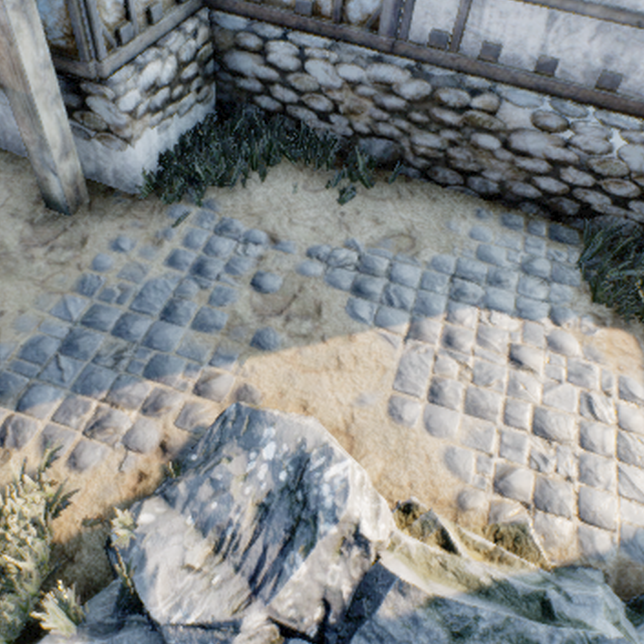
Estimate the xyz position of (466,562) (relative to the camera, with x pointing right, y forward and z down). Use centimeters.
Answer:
(69, 285, 116)

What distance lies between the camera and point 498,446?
3.81 metres

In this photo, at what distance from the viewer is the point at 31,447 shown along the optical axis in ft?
11.5

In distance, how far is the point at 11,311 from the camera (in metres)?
4.15

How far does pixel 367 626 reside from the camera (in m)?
2.56

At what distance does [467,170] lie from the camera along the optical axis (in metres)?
5.27

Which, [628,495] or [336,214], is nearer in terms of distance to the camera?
[628,495]

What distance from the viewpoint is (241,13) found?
204 inches

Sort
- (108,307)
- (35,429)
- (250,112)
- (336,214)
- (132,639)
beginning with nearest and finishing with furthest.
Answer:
(132,639), (35,429), (108,307), (336,214), (250,112)

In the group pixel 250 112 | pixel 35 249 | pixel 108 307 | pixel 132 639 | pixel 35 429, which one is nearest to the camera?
pixel 132 639

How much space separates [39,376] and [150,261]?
1244 mm

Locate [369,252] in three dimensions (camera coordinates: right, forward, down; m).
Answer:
(0.38, 4.85, -0.58)

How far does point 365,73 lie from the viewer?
4985 millimetres

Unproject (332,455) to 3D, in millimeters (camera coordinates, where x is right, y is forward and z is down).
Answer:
(49, 3001, 679)

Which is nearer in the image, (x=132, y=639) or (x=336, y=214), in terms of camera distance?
(x=132, y=639)

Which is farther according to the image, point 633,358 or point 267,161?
point 267,161

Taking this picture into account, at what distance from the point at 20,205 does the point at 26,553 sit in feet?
10.1

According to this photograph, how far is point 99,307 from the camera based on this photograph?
4.24 metres

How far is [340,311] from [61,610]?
263 centimetres

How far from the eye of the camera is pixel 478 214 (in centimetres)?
528

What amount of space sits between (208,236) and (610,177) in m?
3.32

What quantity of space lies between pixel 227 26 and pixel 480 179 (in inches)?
105

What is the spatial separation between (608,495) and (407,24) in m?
3.78
